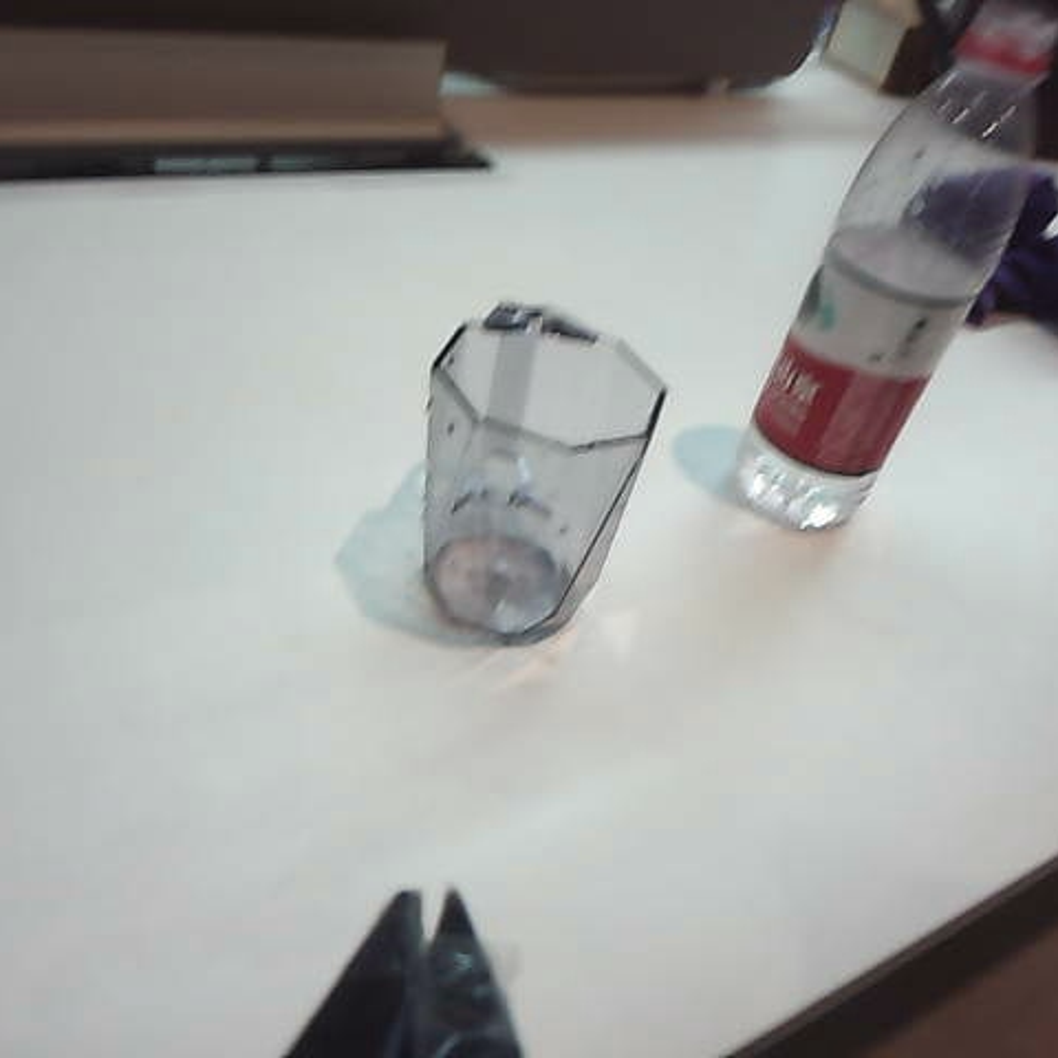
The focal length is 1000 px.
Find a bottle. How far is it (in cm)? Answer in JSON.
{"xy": [931, 210], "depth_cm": 37.7}
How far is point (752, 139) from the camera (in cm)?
89.3
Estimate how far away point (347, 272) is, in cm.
57.6
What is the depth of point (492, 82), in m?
0.86
